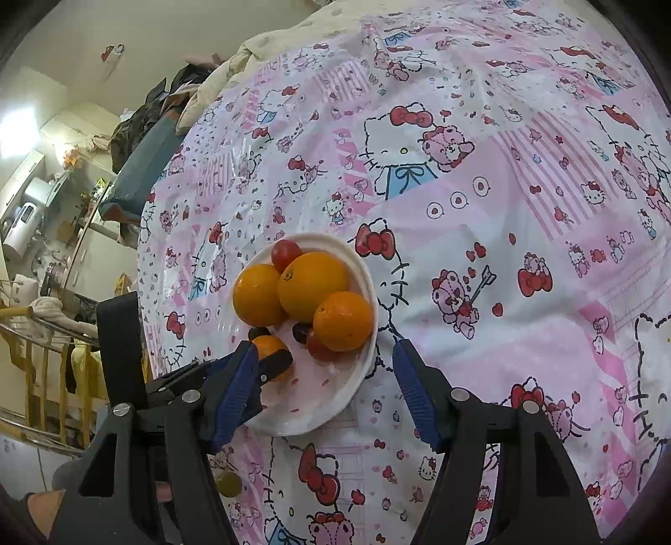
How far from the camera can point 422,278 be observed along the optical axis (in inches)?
7.14

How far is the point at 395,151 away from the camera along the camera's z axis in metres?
0.238

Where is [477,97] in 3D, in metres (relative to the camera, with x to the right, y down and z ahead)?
(0.145, -0.173, 0.169)

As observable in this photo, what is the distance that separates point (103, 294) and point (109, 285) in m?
0.110

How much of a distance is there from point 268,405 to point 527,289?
0.240m

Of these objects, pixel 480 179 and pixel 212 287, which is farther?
pixel 212 287

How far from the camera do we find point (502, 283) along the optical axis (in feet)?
0.501

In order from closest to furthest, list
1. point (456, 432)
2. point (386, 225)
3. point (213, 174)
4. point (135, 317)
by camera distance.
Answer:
1. point (456, 432)
2. point (135, 317)
3. point (386, 225)
4. point (213, 174)

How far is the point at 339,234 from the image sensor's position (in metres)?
0.249

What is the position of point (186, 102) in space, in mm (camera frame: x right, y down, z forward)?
(-489, -624, 659)

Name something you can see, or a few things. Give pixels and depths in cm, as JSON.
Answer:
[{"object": "tabletop", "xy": [503, 210], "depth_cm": 15.3}, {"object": "green grape", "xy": [228, 482], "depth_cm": 20.0}]

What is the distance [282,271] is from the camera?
243mm

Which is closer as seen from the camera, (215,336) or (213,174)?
(215,336)

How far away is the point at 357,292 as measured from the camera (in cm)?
20.6

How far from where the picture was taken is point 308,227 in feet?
0.916

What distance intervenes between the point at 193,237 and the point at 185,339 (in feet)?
0.626

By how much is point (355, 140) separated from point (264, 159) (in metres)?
0.159

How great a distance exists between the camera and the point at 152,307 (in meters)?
0.453
